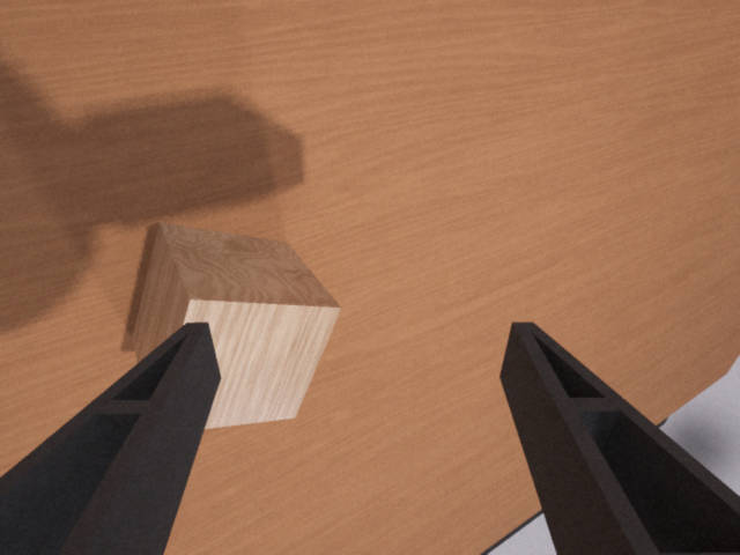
### Tell which is farther away: pixel x=363, y=257 or pixel x=154, y=9.
pixel x=363, y=257

### If you measured straight from pixel x=600, y=6 to the block seen at x=244, y=316 with a ruler, what would you get?
22.3 cm

### I'd like the distance from the camera to the block seen at x=244, y=316.
13.8 cm

### Check whether the distance from the camera to pixel x=389, y=260 is below 10 cm.
nope

### Pixel x=437, y=100: more than 10 cm from the lens or not?
yep

### Pixel x=152, y=261 is how far from the camera?
16.5 cm

### How far off is pixel x=154, y=9 from pixel x=363, y=257?
12.9 cm

